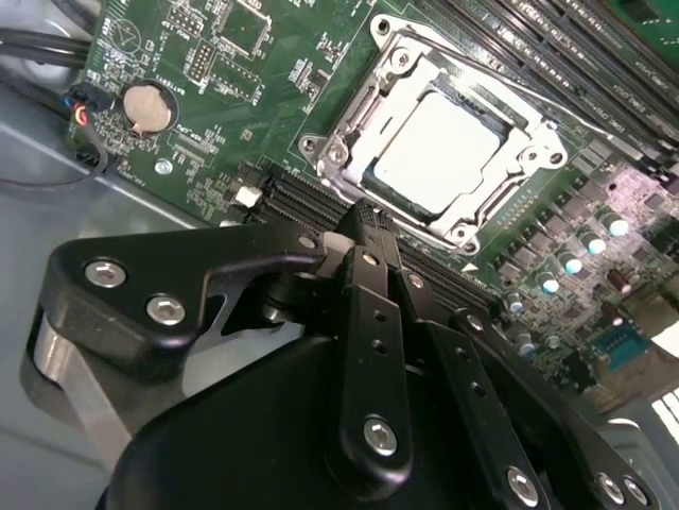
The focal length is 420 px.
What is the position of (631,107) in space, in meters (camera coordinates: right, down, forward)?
(0.119, -0.059, 0.168)

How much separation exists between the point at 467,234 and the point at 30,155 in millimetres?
198

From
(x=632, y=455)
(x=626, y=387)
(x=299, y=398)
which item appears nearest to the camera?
(x=299, y=398)

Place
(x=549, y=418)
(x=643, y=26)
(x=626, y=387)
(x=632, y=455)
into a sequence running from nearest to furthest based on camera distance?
(x=549, y=418) < (x=643, y=26) < (x=632, y=455) < (x=626, y=387)

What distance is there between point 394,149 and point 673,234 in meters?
0.141

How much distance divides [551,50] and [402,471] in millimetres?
165

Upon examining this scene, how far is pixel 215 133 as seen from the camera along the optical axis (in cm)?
18.7

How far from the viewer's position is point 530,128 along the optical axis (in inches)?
6.95

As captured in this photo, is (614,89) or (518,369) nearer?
(518,369)

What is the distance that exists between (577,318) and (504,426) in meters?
0.187

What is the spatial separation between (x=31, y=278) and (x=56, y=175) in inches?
2.46

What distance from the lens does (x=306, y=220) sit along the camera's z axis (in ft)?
0.670

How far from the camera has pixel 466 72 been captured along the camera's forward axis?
166mm

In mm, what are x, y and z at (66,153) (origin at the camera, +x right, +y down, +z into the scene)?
(-124, -45, 190)

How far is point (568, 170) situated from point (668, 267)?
81 millimetres

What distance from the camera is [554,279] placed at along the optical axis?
0.210 metres

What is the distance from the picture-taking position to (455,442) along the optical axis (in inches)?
2.91

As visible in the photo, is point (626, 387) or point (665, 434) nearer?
point (665, 434)

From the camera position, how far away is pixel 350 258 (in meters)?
0.116

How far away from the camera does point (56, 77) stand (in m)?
0.191

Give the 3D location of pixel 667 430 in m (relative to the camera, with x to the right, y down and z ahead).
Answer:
(0.158, 0.085, 0.199)

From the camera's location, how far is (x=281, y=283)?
4.18 inches
